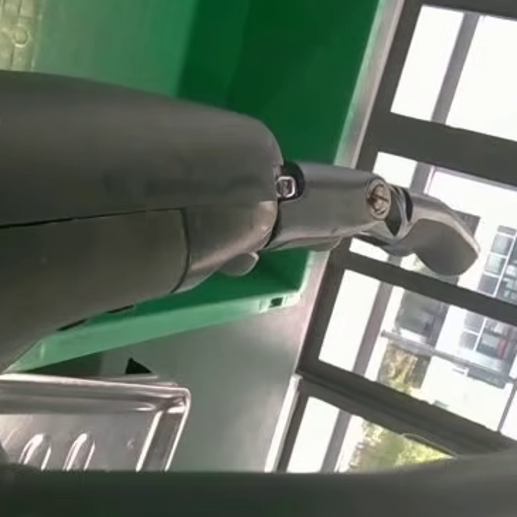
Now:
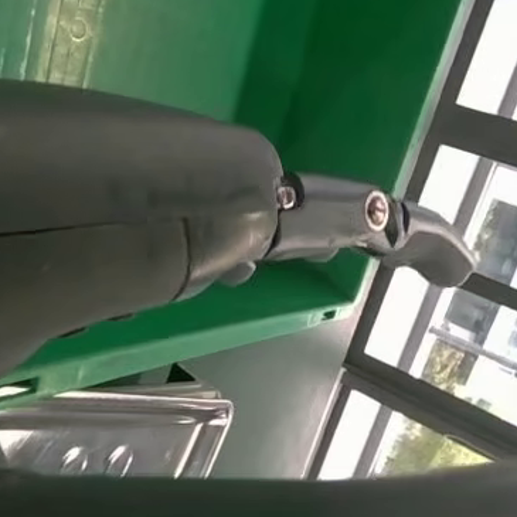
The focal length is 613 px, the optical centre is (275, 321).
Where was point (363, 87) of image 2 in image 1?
[295, 87]
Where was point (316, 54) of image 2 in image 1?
[249, 59]
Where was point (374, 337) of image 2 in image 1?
[328, 344]
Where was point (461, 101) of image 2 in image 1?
[395, 109]
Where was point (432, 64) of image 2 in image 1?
[357, 63]
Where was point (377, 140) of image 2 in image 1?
[311, 137]
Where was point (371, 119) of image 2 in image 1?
[304, 117]
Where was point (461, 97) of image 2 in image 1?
[394, 105]
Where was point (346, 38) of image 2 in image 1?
[276, 43]
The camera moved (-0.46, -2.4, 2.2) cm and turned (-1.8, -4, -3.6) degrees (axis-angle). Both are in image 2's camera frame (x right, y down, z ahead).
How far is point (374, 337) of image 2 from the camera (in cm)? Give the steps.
Match in image 1: (328, 344)
Lens distortion: small
Corrected for the turn = (328, 344) rotated by (1.8, 4, 3.6) degrees = (370, 330)
Disparity in y = 330 - 337 = -7 px, too small to triangulate
Depth by eye ≈ 235.9 cm
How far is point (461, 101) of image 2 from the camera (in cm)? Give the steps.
Match in image 1: (395, 109)
Lens distortion: small
Corrected for the turn = (395, 109) rotated by (1.8, 4, 3.6) degrees = (456, 93)
Disparity in y = 93 - 101 = -8 px, too small to triangulate
Depth by eye ≈ 219.5 cm
